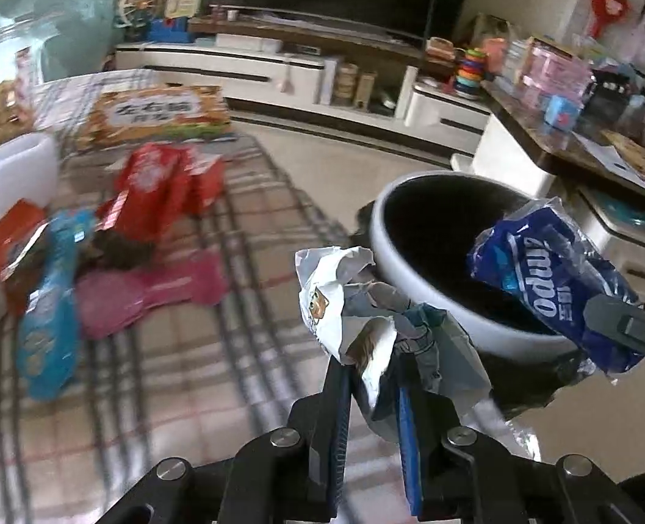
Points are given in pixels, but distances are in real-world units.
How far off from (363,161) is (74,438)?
156.5 cm

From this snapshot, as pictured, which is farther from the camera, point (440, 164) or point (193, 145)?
point (440, 164)

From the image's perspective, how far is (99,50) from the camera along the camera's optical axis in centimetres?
149.3

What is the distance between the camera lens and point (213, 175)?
274 millimetres

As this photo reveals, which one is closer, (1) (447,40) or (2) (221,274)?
(2) (221,274)

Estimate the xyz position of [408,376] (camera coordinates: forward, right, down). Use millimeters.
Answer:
(105, 25, 34)

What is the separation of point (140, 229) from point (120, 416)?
10.1 centimetres

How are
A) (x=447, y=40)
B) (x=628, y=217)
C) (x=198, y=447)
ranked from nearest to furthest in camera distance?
(x=198, y=447) < (x=628, y=217) < (x=447, y=40)

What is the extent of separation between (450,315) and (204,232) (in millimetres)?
184

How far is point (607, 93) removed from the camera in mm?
1025

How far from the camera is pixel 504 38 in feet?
4.873

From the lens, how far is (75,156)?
0.917 ft

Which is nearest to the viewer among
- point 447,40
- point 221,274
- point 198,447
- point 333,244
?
point 198,447

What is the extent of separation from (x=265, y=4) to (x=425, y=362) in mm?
1959

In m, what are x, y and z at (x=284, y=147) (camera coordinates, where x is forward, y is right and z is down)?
(1.597, -0.176, -0.501)

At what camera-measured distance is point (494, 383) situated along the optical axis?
0.664 ft

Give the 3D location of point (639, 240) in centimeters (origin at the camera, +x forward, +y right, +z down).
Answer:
(87.2, 98.5, -7.8)

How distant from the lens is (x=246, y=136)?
1.317ft

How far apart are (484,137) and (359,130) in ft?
2.056

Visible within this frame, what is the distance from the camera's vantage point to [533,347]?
0.658ft

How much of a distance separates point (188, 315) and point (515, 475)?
19.0 centimetres

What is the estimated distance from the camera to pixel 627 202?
0.784 meters

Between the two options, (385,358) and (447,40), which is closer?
(385,358)
